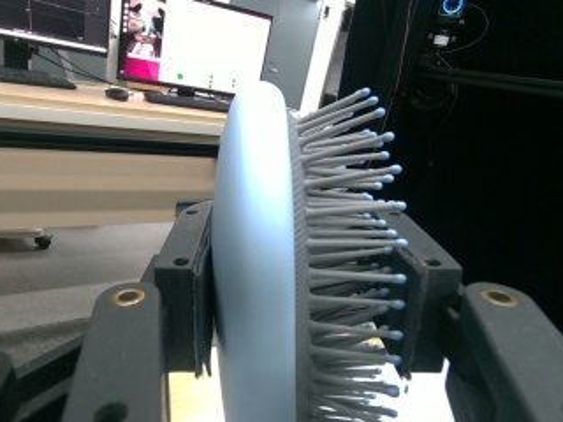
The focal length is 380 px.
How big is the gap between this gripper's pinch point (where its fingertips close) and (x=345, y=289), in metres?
0.030

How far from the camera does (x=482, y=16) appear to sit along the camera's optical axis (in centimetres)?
122.7

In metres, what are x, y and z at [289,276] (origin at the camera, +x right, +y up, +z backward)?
(0.001, -0.013, -0.075)

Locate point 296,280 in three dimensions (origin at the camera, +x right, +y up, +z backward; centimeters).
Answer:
(0.3, -1.4, -7.6)

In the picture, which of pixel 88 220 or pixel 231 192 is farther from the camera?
pixel 88 220

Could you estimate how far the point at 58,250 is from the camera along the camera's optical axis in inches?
64.53

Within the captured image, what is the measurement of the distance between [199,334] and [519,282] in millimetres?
1354

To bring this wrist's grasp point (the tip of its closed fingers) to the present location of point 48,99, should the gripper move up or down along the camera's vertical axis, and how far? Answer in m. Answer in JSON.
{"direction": "up", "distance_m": 0.331}

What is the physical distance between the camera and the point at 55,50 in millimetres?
1357

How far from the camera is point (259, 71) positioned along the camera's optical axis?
5.561 ft

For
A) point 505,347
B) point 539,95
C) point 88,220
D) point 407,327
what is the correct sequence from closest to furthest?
point 505,347 < point 407,327 < point 539,95 < point 88,220

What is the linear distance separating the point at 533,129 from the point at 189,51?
1220 millimetres

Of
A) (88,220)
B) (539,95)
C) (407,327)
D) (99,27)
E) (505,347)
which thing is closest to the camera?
(505,347)

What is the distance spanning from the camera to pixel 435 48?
1.293 metres

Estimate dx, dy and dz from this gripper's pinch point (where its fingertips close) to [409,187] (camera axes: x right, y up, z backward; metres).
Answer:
(0.477, 0.098, -1.372)

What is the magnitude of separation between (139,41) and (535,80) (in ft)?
4.256

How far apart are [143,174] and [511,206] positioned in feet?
3.866

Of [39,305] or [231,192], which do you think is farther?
[39,305]

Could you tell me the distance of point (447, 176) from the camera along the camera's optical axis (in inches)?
54.36

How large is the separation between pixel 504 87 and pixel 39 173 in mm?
1381

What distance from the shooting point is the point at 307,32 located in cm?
479.4

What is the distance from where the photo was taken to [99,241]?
179.4cm

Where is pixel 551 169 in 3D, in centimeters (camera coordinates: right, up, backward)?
(73.6, 11.4, -110.4)

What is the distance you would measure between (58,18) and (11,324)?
3.506 feet

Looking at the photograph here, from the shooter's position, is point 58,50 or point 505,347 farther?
point 58,50

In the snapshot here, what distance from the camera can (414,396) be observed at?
1.437ft

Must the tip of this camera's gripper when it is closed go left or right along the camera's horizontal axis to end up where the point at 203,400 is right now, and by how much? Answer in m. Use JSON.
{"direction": "left", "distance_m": 0.078}
